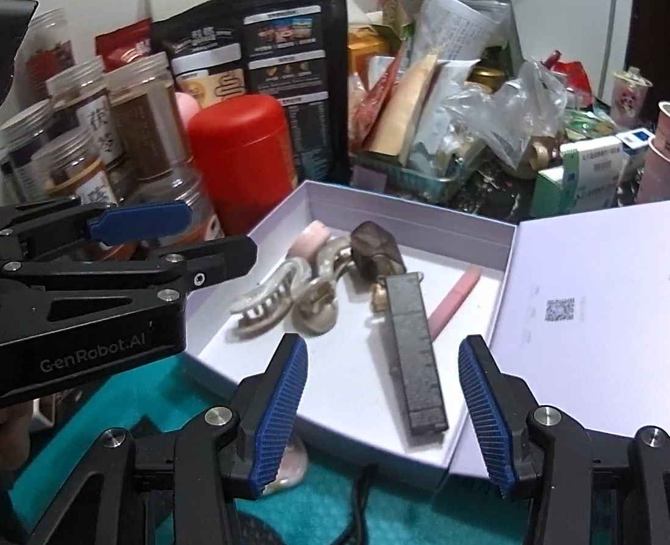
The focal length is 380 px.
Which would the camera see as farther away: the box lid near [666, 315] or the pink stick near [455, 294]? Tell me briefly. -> The pink stick, it's more distant.
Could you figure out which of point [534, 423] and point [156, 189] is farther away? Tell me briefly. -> Point [156, 189].
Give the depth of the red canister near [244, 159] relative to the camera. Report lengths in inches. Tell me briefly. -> Looks like 12.7 inches.
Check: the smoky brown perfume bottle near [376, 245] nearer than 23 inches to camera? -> yes
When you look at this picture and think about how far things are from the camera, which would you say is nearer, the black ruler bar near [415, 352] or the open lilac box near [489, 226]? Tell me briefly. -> The black ruler bar is in front.
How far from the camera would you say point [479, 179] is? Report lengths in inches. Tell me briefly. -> About 18.7 inches.
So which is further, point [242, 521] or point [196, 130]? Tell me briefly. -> Farther: point [196, 130]
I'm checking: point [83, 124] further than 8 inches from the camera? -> yes
